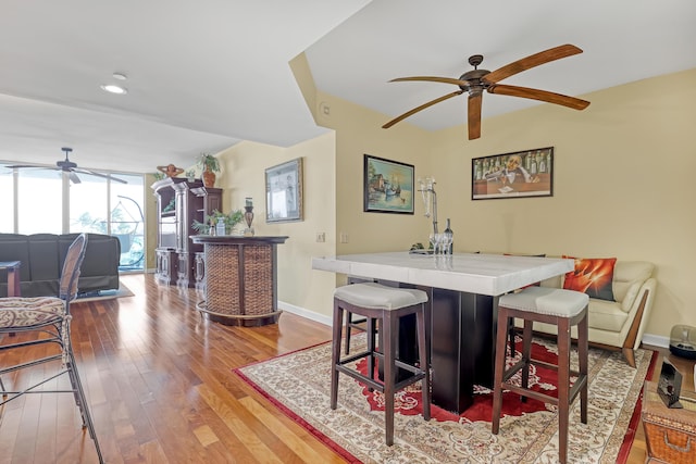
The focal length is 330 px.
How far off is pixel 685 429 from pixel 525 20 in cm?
247

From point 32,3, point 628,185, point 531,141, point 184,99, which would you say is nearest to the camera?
point 32,3

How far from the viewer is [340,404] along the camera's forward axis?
2.07m

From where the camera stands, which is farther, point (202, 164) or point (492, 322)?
point (202, 164)

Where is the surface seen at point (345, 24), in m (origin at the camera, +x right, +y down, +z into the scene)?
(-0.02, -1.45, 2.30)

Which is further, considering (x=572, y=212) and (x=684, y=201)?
(x=572, y=212)

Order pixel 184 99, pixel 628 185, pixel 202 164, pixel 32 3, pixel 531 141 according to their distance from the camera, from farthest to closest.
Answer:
pixel 202 164 > pixel 531 141 > pixel 628 185 > pixel 184 99 > pixel 32 3

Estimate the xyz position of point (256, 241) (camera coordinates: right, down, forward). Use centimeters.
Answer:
(-104, 11, 372)

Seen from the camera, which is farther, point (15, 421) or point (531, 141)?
point (531, 141)

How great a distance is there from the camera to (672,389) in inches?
60.7

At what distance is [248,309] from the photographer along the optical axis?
3736 mm

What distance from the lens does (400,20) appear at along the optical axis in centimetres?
226

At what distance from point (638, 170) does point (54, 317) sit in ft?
15.3

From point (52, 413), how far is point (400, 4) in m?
3.30

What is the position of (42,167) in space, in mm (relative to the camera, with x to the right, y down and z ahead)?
(-6540, -1376, 7043)

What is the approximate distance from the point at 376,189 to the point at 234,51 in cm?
232

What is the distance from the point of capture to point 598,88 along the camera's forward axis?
3363 millimetres

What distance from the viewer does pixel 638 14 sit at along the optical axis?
221 centimetres

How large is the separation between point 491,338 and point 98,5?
2925mm

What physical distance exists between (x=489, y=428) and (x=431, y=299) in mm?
757

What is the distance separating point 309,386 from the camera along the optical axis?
2305 millimetres

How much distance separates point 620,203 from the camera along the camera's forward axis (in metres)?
3.31

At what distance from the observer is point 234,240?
3705 mm
